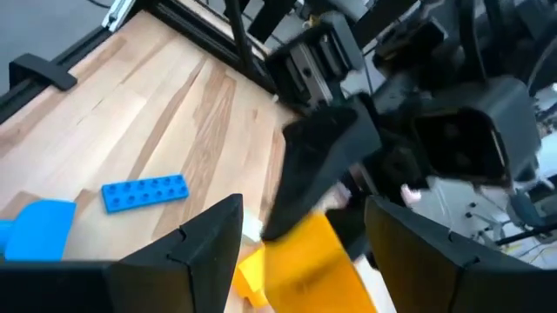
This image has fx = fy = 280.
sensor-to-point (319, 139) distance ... 15.7 cm
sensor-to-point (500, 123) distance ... 13.2 cm
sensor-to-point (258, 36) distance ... 99.9 cm
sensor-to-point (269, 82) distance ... 62.4 cm
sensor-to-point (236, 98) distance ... 55.6 cm
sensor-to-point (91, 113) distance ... 36.0 cm
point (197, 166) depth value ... 41.6 cm
